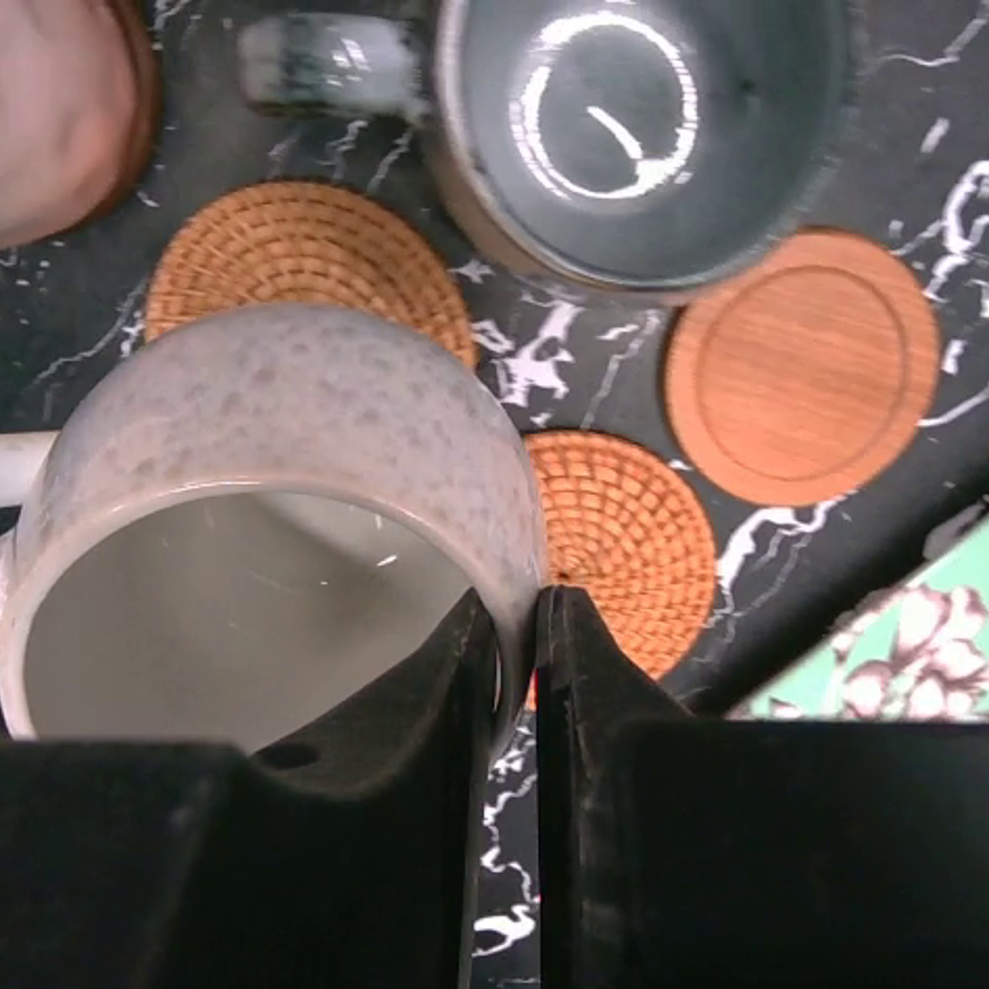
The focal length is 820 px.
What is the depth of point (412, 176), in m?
0.239
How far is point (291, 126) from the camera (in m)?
0.232
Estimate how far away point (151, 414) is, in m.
0.119
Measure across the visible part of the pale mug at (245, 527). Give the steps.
Physical size ~ 8.2 cm
Edges: (15, 527), (541, 527)
Size in the image = 541 - 15 = 526 px
